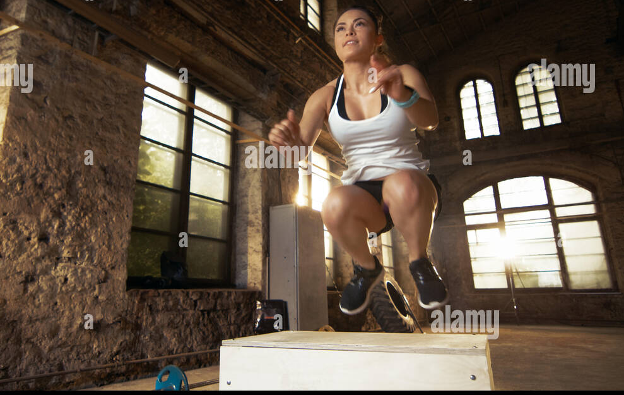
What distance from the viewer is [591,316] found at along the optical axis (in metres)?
9.50

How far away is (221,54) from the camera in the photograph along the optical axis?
496 cm

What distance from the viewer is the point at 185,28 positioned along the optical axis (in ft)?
14.7

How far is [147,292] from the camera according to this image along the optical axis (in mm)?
3591

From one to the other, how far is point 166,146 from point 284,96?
2.31m

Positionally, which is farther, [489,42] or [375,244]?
[489,42]

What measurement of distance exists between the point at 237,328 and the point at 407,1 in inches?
315

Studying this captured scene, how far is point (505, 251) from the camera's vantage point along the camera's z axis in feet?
34.5

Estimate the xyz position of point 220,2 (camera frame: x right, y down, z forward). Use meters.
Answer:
(-1.10, -2.33, 4.81)

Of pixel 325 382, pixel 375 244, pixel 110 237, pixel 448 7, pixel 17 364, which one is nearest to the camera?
pixel 325 382

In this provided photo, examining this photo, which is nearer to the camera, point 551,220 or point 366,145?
point 366,145

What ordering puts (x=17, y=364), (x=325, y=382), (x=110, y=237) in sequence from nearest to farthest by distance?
(x=325, y=382)
(x=17, y=364)
(x=110, y=237)

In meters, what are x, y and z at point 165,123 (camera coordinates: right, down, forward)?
(-1.65, -0.83, 4.50)

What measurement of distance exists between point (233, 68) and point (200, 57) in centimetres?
50

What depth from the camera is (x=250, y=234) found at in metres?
5.20

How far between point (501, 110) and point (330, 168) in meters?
5.73

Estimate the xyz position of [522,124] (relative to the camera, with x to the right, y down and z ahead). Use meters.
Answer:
(5.30, -1.87, 10.90)

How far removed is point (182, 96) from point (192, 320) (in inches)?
101

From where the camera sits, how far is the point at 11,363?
2.61 metres

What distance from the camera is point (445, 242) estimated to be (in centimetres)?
1094

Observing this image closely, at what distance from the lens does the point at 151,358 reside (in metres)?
3.54

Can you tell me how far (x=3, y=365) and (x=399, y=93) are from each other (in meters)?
3.01

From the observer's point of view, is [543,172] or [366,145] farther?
[543,172]
